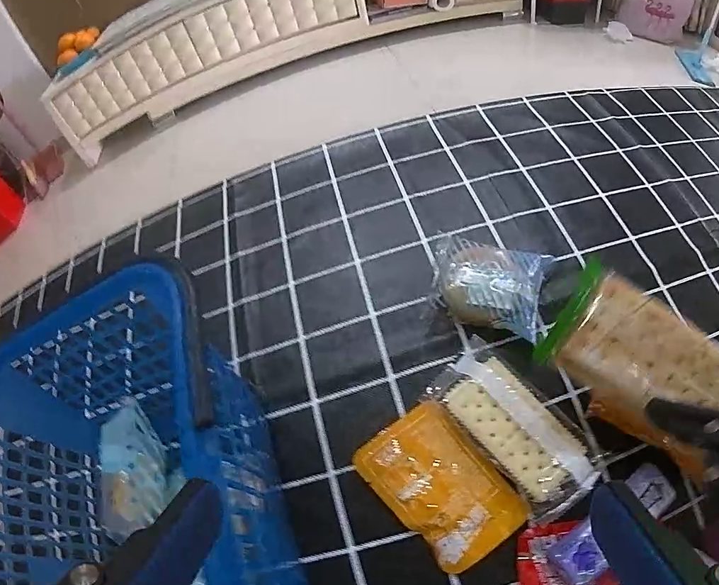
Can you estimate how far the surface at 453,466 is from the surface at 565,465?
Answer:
approx 0.062 m
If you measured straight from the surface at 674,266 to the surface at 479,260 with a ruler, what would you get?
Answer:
Around 0.155 m, point to point.
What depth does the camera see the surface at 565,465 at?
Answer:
Its depth is about 0.196 m.
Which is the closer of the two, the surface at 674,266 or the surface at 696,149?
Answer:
the surface at 674,266
